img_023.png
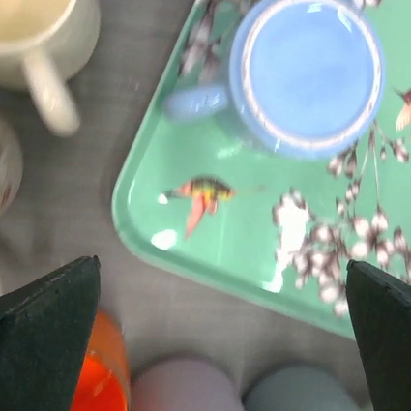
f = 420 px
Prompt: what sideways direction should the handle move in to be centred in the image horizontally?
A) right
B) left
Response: A)

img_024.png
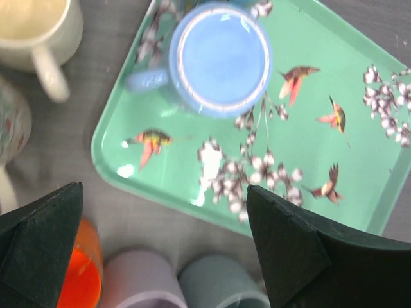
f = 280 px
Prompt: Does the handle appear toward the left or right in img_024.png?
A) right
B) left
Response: B)

